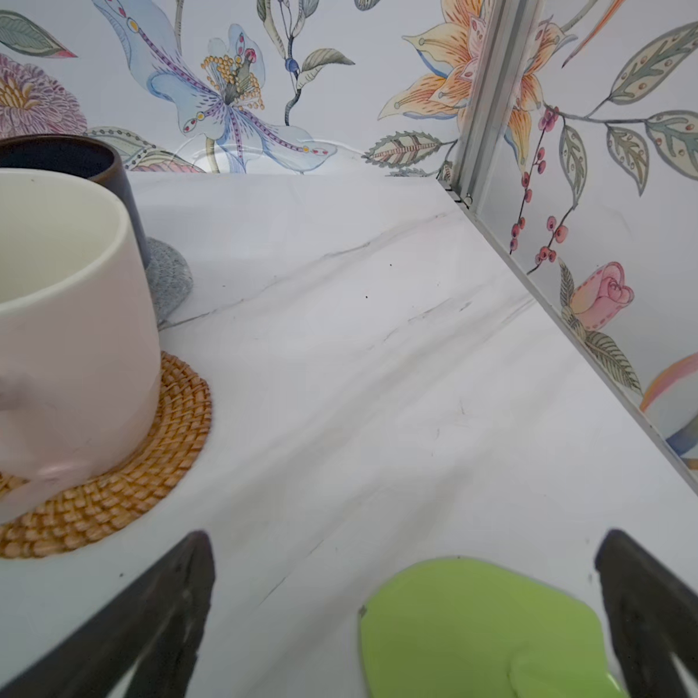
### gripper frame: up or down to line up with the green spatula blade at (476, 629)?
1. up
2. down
2

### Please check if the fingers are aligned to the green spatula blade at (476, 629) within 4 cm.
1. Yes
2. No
2

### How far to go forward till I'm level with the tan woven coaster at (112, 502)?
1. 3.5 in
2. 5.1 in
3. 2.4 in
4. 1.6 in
3

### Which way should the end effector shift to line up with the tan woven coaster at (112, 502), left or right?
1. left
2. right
1

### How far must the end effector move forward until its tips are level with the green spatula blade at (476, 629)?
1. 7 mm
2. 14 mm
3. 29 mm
3

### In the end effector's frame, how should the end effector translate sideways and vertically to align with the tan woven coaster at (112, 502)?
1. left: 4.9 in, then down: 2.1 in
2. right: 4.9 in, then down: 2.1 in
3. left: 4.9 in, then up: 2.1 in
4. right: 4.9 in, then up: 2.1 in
1

